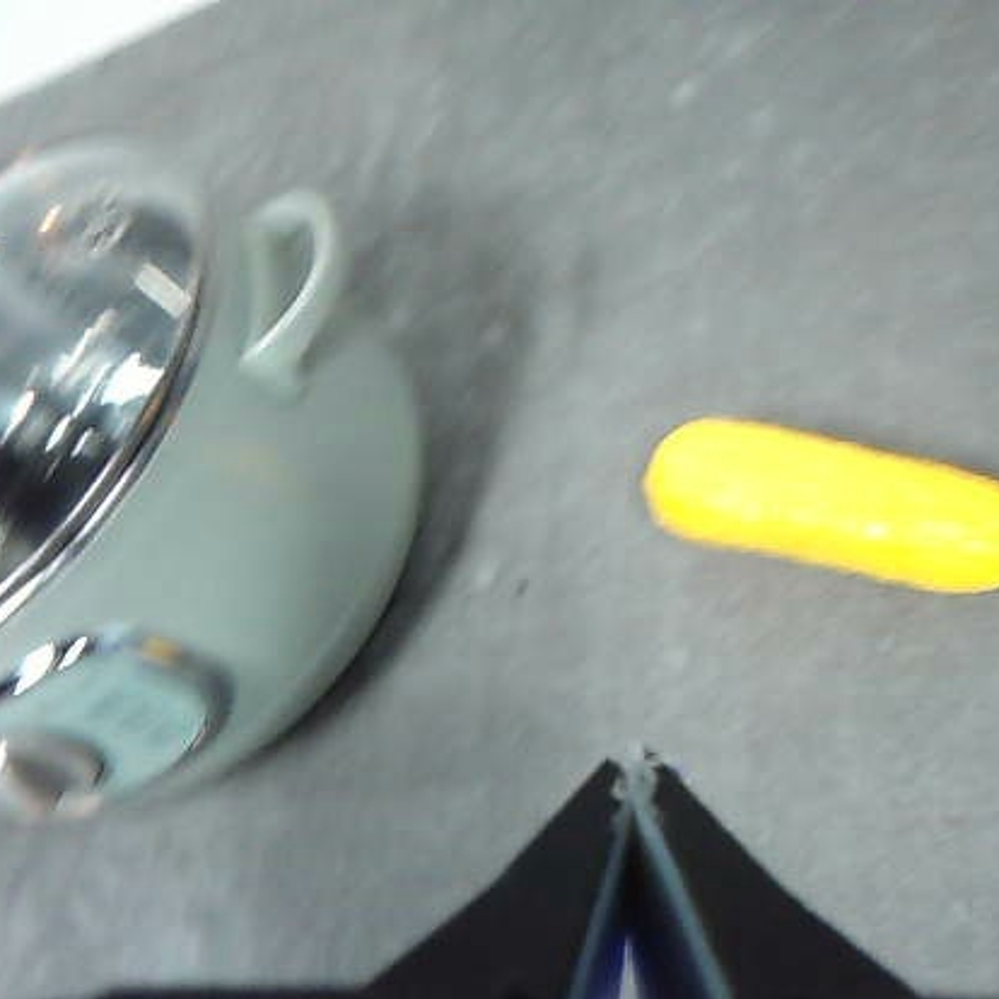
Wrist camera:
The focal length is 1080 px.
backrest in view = no
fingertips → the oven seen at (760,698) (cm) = not in the image
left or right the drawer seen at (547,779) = drawer not visible
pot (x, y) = (237,580)
